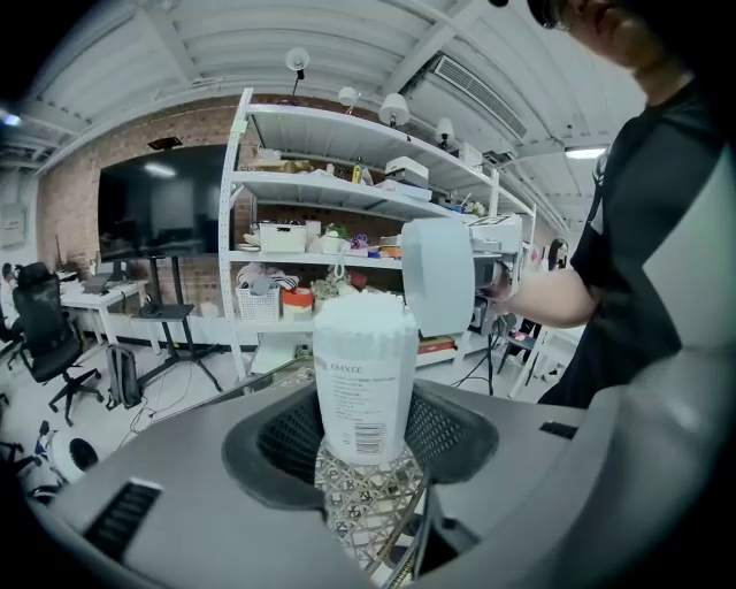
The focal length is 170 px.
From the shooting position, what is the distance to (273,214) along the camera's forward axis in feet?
4.250

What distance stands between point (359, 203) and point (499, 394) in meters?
2.145

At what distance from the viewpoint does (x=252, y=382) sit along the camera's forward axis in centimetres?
48.2

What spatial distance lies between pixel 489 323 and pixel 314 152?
167.9 cm

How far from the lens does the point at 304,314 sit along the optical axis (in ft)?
3.358

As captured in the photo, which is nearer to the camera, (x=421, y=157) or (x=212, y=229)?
(x=212, y=229)

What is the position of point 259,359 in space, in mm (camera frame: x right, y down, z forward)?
(-699, 431, 1036)

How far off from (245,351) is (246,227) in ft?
3.959

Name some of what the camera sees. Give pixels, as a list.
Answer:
- white cylindrical swab container (363,379)

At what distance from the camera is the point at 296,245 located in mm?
865

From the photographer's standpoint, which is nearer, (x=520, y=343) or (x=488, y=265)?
(x=488, y=265)

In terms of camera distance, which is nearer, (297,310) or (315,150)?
(297,310)

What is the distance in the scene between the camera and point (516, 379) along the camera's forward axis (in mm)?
1447

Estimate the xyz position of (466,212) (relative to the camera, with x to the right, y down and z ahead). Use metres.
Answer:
(0.944, -0.764, 1.355)

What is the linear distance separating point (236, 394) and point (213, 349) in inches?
55.75

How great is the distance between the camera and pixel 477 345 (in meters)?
1.816

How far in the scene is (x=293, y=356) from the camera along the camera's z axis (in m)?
1.189

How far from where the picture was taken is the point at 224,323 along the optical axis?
56.50 inches
